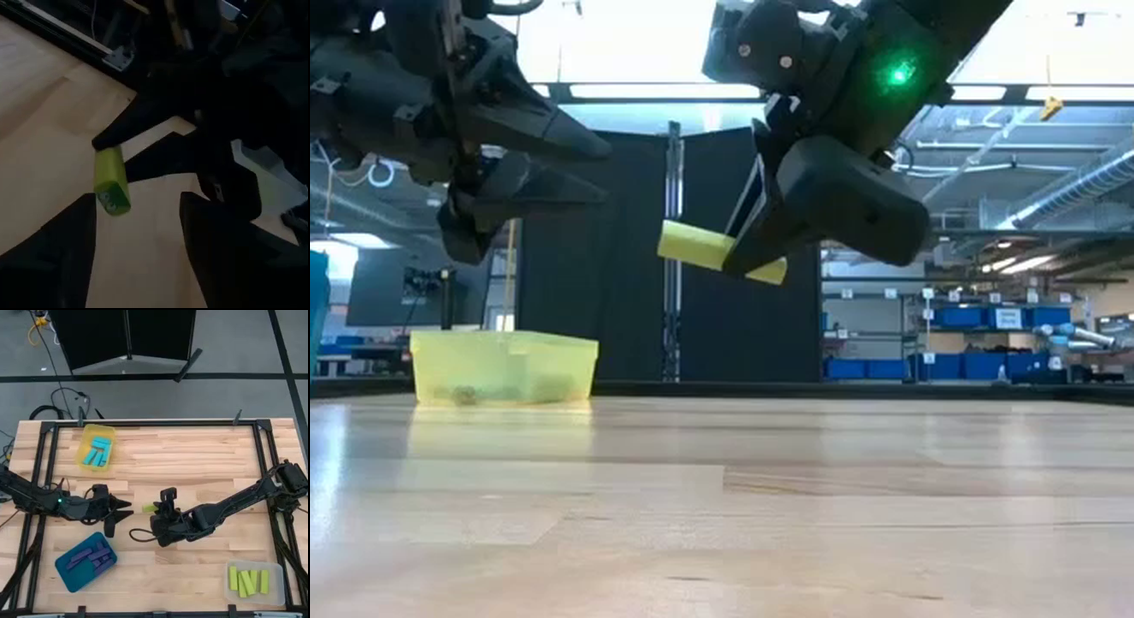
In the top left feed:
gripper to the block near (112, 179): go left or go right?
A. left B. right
A
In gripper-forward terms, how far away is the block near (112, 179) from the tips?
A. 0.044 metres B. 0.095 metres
A
